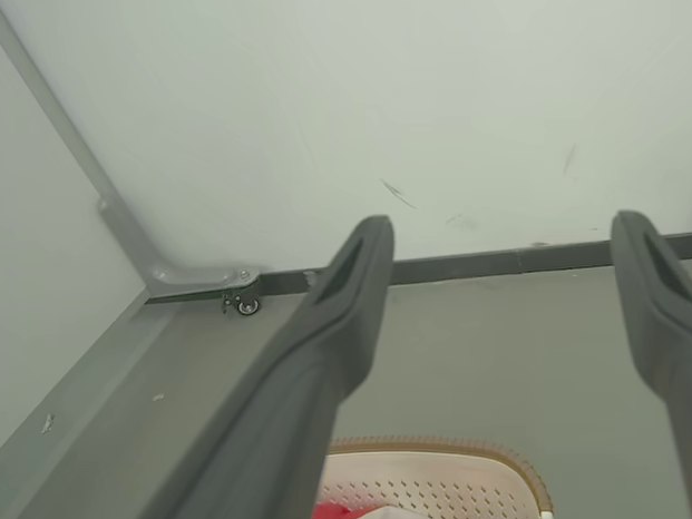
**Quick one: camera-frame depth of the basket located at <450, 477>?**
Around 49.5 centimetres

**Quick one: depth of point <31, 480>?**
Around 87.0 centimetres

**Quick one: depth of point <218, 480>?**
Around 6.9 centimetres

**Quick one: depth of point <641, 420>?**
Around 57.7 centimetres

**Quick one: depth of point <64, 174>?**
Around 97.1 centimetres

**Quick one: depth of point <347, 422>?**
Around 75.9 centimetres

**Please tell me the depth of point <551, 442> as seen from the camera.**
Around 60.7 centimetres

